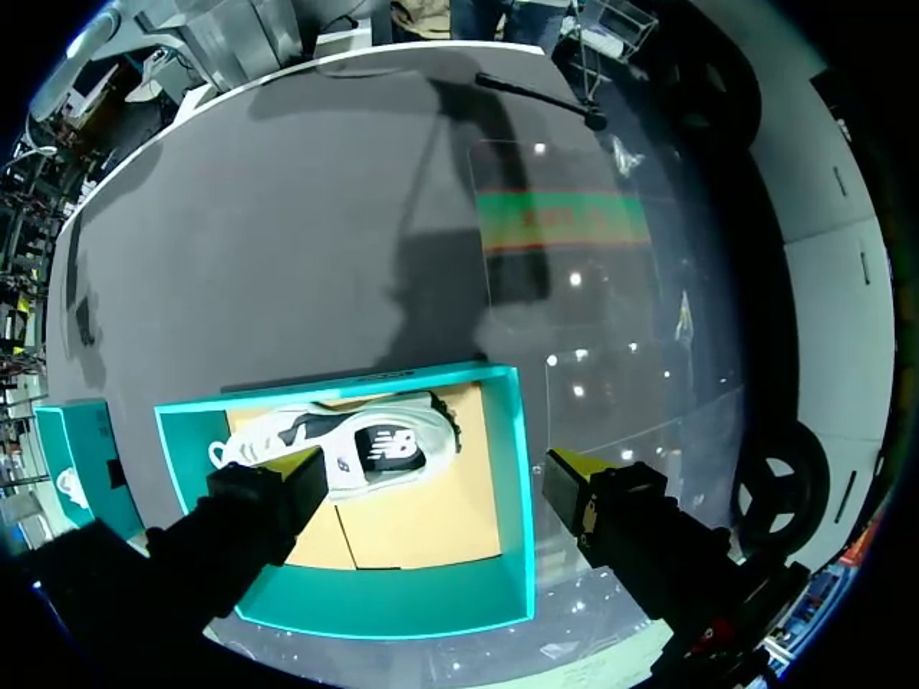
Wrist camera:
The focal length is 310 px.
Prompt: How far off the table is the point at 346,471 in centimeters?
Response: 10.6 cm

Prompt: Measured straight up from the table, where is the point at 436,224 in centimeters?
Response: 0.0 cm

